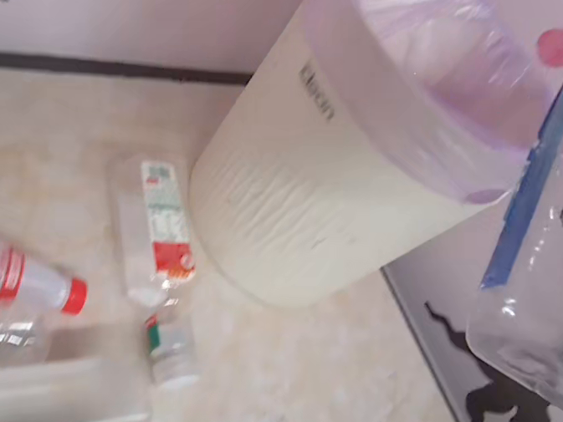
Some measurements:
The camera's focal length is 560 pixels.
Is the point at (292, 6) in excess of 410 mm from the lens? yep
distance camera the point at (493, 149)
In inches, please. 16.7 in
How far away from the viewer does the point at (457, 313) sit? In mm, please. 800 mm
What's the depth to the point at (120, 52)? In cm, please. 71.0 cm
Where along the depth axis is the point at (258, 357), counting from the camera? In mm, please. 592 mm
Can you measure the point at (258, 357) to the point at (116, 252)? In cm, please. 17.8 cm
